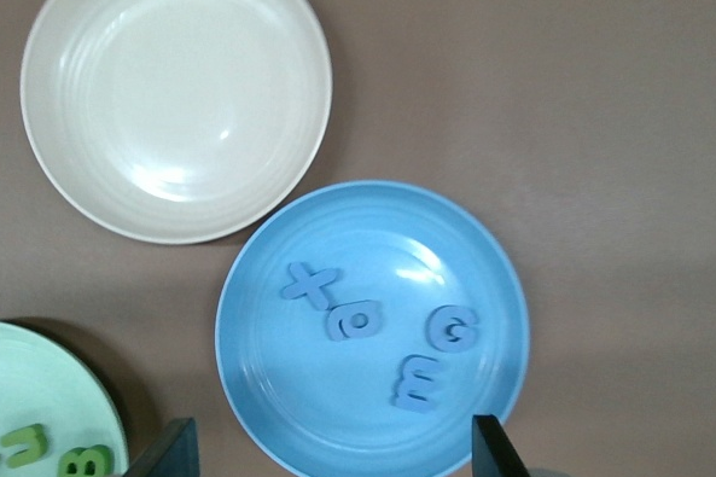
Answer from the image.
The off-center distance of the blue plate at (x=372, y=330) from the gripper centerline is 0.7 inches to the right.
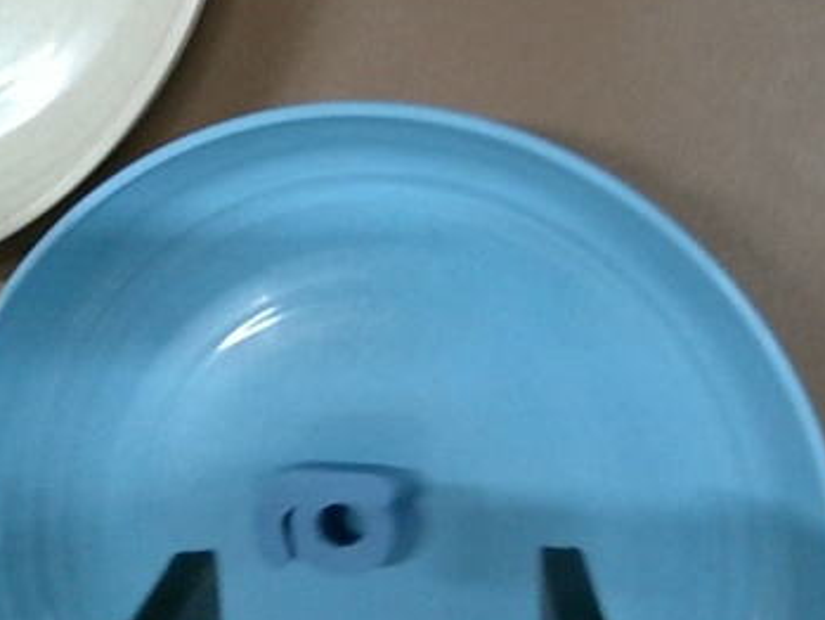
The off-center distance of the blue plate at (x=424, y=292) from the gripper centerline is 0.3 inches to the right.
